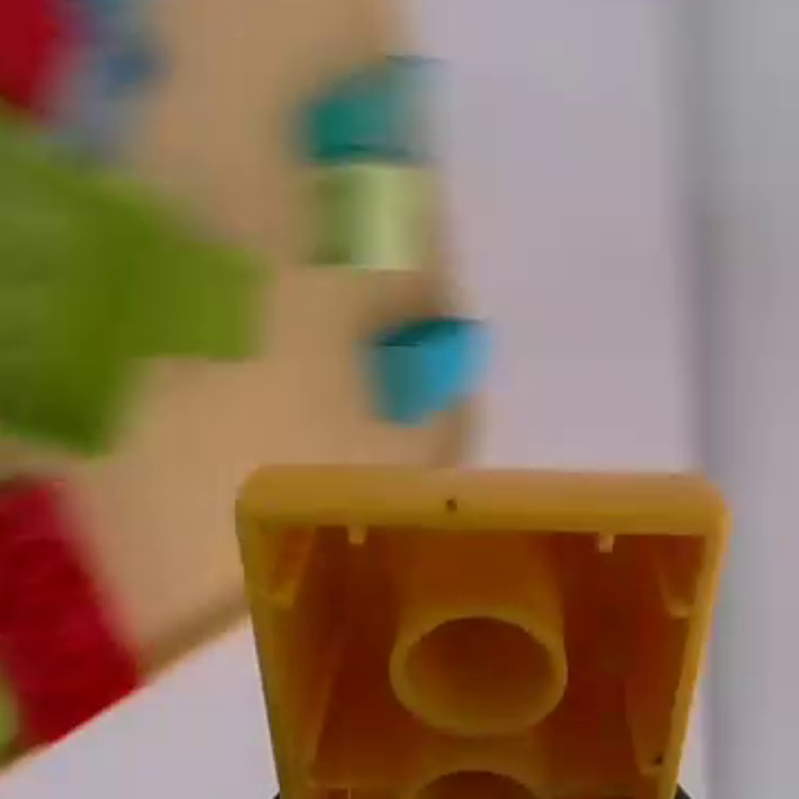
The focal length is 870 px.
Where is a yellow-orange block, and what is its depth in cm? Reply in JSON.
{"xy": [482, 513], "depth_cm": 6.1}
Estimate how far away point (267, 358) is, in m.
0.28
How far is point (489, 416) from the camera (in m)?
0.36
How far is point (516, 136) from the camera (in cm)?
34.7
